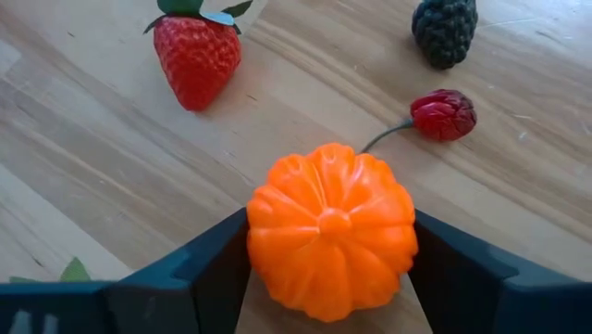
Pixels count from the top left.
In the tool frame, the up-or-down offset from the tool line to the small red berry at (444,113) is 0.037 metres up.
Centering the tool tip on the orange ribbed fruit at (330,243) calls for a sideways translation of 0.003 metres to the left.
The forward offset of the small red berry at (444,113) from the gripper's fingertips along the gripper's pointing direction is 0.008 metres.
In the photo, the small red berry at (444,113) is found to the right of the gripper.
